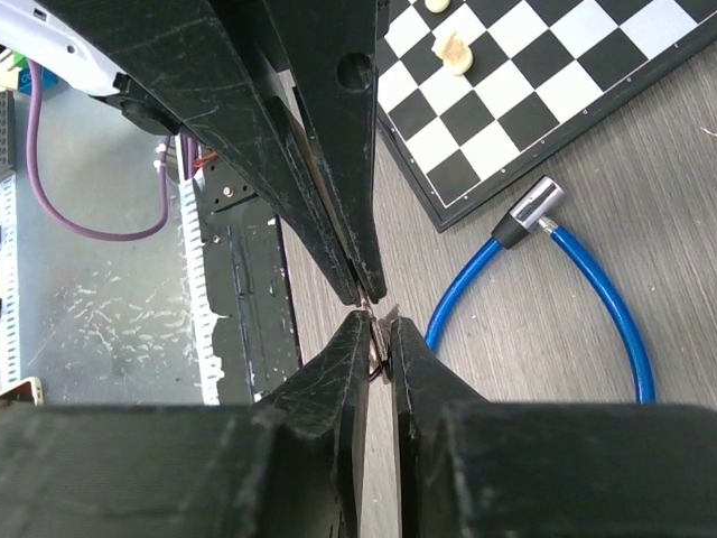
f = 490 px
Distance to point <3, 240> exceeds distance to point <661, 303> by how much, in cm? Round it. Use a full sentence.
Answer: Point <3, 240> is farther from the camera than point <661, 303> by 44 centimetres.
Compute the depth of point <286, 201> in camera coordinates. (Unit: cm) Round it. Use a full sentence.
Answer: The z-distance from the camera to point <286, 201> is 12 centimetres.
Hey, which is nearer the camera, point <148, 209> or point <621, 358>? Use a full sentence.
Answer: Comparing point <148, 209> with point <621, 358>, the nearer to the camera is point <621, 358>.
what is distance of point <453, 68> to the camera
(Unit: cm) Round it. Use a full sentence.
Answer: In camera coordinates, point <453, 68> has a depth of 39 centimetres.
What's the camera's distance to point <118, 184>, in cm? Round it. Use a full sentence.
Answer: From the viewpoint of this photo, point <118, 184> is 64 centimetres away.
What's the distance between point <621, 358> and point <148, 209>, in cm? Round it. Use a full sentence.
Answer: The straight-line distance between point <621, 358> and point <148, 209> is 53 centimetres.
